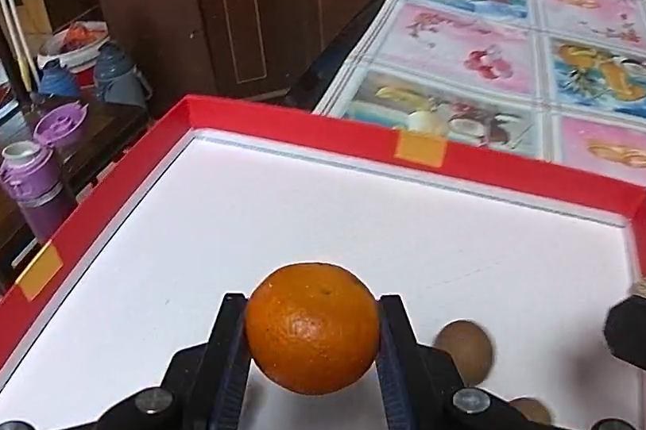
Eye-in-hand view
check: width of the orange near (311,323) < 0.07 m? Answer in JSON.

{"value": true}

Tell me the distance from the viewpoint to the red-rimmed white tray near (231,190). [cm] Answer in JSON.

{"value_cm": 25.0}

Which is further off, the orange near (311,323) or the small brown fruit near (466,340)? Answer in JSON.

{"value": "small brown fruit"}

